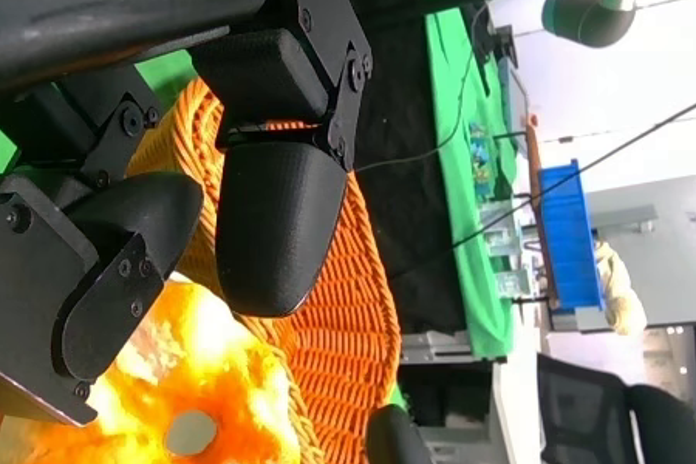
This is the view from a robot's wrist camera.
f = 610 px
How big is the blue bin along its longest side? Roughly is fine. 26cm
